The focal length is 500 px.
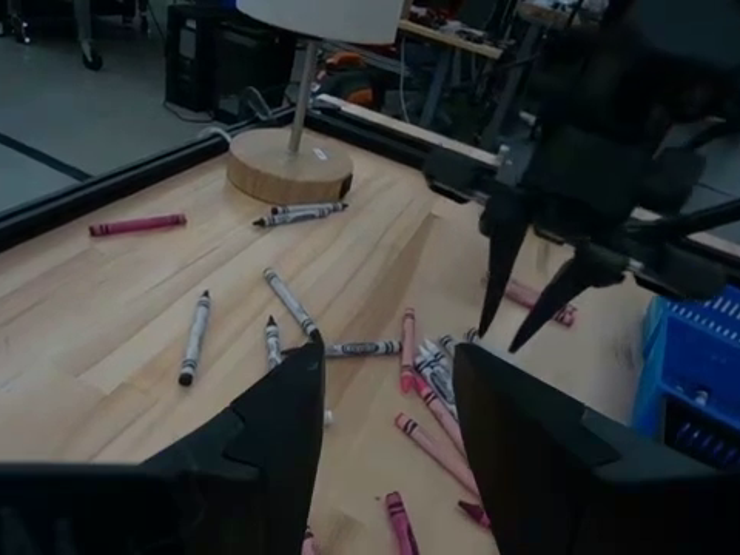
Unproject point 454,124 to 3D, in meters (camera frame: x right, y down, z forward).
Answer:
(0.546, -1.004, 3.304)

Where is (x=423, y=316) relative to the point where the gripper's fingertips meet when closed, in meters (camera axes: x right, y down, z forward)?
(0.040, 0.013, 0.317)

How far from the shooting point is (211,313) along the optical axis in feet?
1.191

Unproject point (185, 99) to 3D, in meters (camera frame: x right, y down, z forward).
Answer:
(-1.085, -1.047, 2.887)

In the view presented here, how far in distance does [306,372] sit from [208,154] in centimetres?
53.2

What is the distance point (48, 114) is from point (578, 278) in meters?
2.840

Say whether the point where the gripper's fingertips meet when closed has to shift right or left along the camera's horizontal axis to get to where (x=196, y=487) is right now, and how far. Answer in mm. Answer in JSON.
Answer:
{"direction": "left", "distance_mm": 18}

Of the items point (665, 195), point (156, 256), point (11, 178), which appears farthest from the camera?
point (11, 178)

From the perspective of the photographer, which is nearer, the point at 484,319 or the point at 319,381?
the point at 319,381

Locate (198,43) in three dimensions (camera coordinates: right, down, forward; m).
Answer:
(-0.951, -1.290, 2.713)

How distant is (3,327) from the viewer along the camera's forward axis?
300mm

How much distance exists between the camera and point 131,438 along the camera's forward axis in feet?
0.866

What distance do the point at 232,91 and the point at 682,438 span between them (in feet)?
9.545

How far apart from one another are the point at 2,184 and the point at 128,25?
241.8 centimetres

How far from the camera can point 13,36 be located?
319.8 centimetres

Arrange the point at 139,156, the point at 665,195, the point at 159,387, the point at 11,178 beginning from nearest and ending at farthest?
1. the point at 665,195
2. the point at 159,387
3. the point at 11,178
4. the point at 139,156

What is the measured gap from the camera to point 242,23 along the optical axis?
2.724 meters

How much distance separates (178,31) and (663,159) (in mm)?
3092

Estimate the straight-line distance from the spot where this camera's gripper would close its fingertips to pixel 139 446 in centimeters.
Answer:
21.1

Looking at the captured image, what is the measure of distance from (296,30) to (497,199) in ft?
0.818

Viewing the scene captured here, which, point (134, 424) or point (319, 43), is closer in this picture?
point (134, 424)

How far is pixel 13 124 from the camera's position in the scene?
222.6cm

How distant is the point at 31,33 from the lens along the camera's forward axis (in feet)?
10.693

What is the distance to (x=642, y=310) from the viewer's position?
530 millimetres

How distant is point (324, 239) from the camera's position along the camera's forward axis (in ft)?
1.605

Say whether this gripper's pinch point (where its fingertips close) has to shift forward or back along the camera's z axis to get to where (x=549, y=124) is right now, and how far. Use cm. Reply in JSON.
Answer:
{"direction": "forward", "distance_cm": 16.8}

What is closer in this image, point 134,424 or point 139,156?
point 134,424
